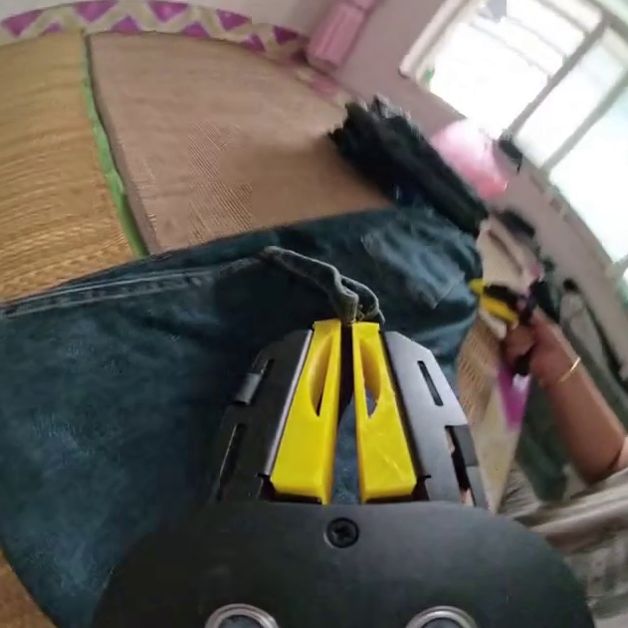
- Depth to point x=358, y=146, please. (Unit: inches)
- 27.0 inches
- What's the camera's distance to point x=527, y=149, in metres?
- 1.397 metres
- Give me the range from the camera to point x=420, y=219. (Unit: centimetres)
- 60.0 centimetres
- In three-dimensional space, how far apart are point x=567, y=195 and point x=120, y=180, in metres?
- 2.358 metres
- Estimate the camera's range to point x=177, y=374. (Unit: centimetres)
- 24.5 centimetres
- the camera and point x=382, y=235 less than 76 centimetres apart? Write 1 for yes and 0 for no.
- 1
